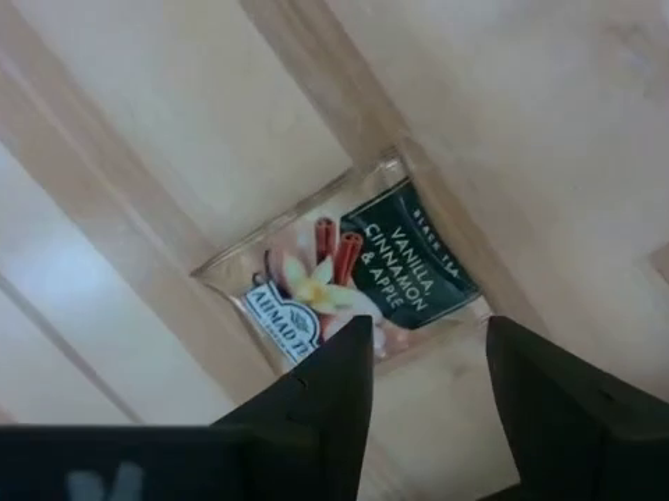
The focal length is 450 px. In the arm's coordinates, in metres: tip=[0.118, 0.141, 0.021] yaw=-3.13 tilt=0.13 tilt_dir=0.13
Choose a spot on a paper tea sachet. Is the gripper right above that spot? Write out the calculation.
Paper tea sachet: at (350, 258)
Going straight down, the gripper lands at: (436, 273)
Offset right in the image ≈ -0.028 m
Offset up in the image ≈ 0.004 m
Image right, in the arm's axes = (cos(yaw), sin(yaw)) = (cos(-3.13), sin(-3.13)) = (-1.000, -0.012)
Image up, in the arm's axes = (-sin(yaw), cos(yaw)) = (0.012, -1.000)
Move = offset right × image right + offset up × image up = -0.028 × (-1.000, -0.012) + 0.004 × (0.012, -1.000) = (0.028, -0.004) m
New position = tip + move = (0.118, 0.141) + (0.028, -0.004) = (0.146, 0.137) m
Length of the move = √(0.028² + (-0.004)²) = 0.028 m
Lined up (within 0.02 m)? 0.028 ≥ 0.02, so no
